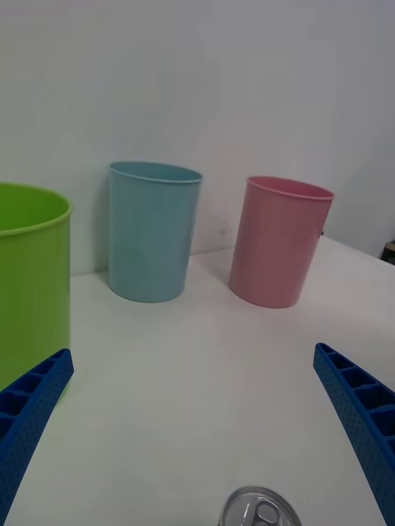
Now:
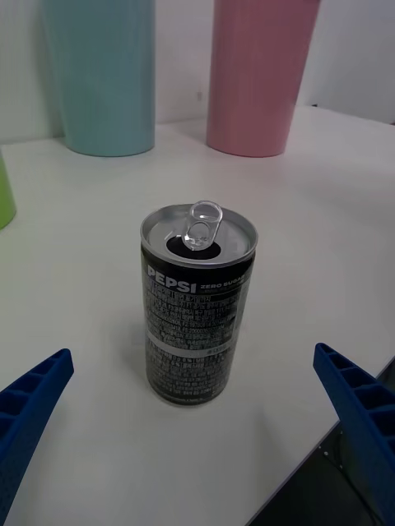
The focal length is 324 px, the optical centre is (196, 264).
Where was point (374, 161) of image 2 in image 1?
[379, 317]
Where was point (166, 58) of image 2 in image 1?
[199, 207]
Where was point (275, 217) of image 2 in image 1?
[294, 396]
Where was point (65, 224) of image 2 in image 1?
[113, 397]
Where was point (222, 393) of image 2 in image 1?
out of view
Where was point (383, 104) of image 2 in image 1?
[382, 228]
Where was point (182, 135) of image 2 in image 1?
[207, 273]
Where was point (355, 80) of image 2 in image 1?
[358, 212]
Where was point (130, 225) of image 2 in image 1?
[169, 401]
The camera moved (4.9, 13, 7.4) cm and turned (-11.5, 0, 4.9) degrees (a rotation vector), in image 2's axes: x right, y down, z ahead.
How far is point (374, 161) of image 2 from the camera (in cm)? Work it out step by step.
In image 1: (379, 317)
Lens distortion: small
Corrected for the turn = (379, 317) rotated by (11.5, 0, -4.9) degrees = (379, 236)
Parallax in y = 236 - 161 = 75 px
Pixels from centre = 236 - 264 = -28 px
Depth = (focal length · move down - pixels from centre · move ahead) / parallax = (324 · 13 - (-28) · 7.4) / 75 = (4212 - (-207.2)) / 75 = 4419.2 / 75 = 58.9 cm
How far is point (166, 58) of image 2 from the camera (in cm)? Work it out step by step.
In image 1: (199, 207)
Lens distortion: small
Corrected for the turn = (199, 207) rotated by (11.5, 0, -4.9) degrees = (191, 137)
Parallax in y = 137 - 58 = 79 px
Pixels from centre = 137 - 264 = -127 px
Depth = (focal length · move down - pixels from centre · move ahead) / parallax = (324 · 13 - (-127) · 7.4) / 79 = (4212 - (-939.8)) / 79 = 5151.8 / 79 = 65.2 cm
